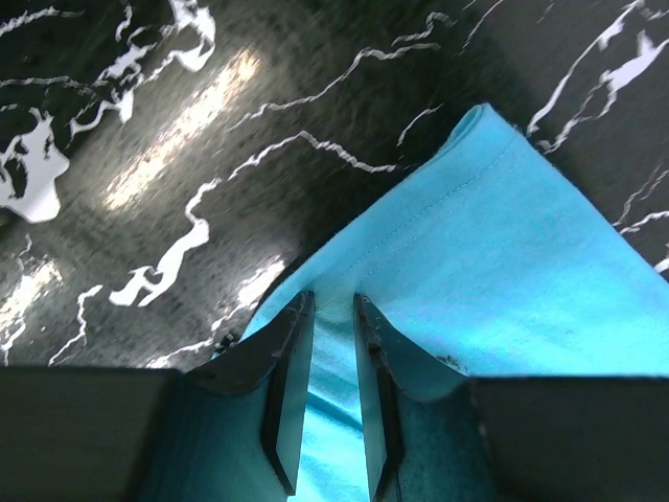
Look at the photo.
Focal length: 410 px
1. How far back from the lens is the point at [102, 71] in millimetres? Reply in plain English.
Estimated at 127 millimetres.
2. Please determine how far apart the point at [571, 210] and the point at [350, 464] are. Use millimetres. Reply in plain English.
Approximately 138 millimetres.
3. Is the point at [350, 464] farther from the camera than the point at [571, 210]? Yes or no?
Yes.
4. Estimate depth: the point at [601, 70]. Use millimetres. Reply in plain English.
About 121 millimetres from the camera.
